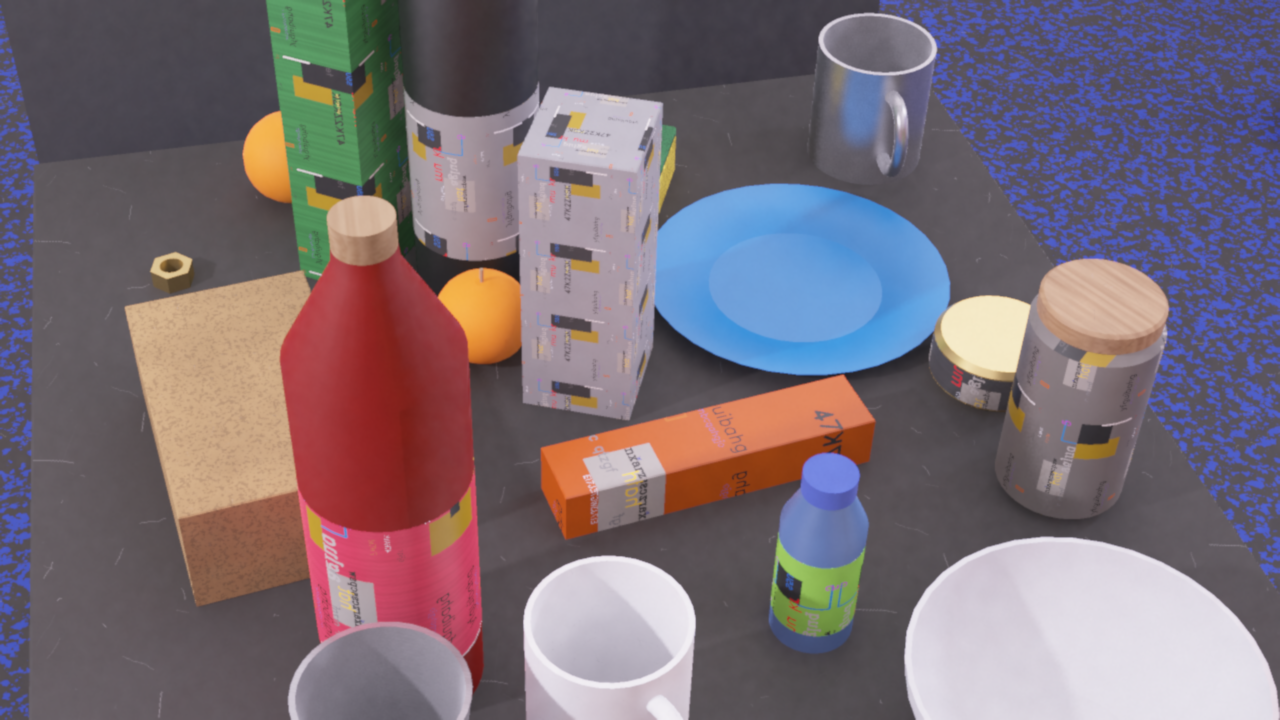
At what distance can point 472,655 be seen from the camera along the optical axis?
3.093ft

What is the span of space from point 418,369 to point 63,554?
35.5 centimetres

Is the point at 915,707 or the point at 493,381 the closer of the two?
the point at 915,707

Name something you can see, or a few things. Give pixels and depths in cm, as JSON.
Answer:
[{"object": "box", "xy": [702, 455], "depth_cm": 105.7}, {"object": "jar", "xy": [1081, 388], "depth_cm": 99.9}]

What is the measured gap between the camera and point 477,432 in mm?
1119

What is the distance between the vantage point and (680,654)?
2.812 feet

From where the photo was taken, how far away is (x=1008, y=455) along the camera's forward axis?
1.07 meters

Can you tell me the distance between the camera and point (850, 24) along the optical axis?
1.33m

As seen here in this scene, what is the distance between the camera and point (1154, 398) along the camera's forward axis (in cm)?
234.9

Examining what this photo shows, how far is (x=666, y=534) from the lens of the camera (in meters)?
1.06

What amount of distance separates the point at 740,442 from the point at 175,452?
0.33 meters

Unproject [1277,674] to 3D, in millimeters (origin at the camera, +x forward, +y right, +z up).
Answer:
(988, 360, -177)

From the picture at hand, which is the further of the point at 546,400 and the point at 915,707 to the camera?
the point at 546,400

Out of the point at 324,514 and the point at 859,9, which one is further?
the point at 859,9

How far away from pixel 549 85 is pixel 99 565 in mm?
661

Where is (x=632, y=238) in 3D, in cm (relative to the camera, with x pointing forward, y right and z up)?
(103.3, -0.4, 7.2)

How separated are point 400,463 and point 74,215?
575 mm

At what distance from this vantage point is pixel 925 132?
1.39m
